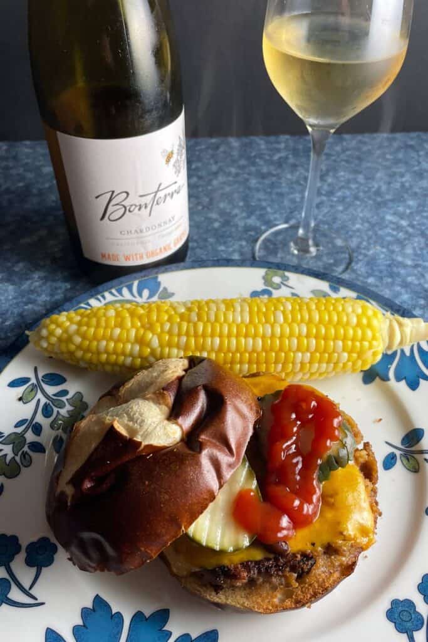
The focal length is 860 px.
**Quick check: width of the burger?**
9.7 cm

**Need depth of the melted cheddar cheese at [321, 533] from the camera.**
38.5 cm

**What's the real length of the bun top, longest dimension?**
10.1 cm

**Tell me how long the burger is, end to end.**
14.1 cm

